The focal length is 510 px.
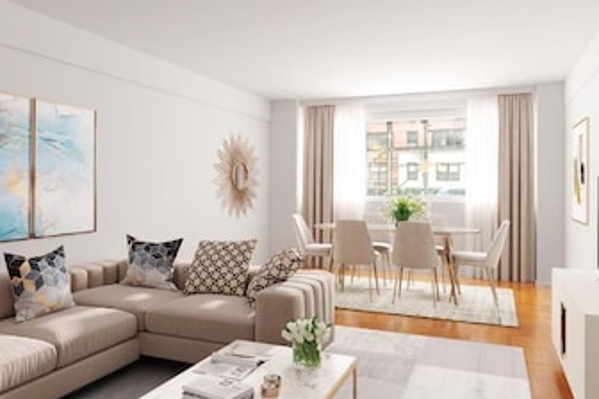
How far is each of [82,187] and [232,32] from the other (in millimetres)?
1818

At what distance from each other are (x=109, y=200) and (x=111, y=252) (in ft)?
1.54

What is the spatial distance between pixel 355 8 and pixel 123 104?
2.32 m

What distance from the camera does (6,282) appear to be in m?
3.16

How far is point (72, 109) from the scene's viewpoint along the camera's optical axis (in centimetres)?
407

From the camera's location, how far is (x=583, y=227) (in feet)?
15.6

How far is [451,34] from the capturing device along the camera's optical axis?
4381mm

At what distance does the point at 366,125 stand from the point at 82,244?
4.66m

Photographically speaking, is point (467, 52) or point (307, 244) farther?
point (307, 244)

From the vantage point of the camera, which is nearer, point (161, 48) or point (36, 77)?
point (36, 77)

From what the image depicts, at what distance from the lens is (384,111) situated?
7.50 m

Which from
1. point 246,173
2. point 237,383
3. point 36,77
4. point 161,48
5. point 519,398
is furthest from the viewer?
point 246,173

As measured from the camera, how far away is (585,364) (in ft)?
8.18

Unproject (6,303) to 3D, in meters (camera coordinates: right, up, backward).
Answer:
(-1.83, -0.65, -3.13)

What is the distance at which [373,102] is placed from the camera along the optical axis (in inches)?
290

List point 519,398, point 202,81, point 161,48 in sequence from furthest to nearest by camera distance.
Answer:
point 202,81, point 161,48, point 519,398

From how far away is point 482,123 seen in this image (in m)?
6.88

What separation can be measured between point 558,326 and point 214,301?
2.25 meters

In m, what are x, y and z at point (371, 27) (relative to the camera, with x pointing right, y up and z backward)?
(0.58, 1.41, -4.17)

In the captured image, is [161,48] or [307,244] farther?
[307,244]

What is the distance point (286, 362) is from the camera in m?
2.57

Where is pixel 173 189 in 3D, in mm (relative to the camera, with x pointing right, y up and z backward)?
(-1363, 111, -5437)

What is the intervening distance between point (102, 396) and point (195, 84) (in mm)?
3682
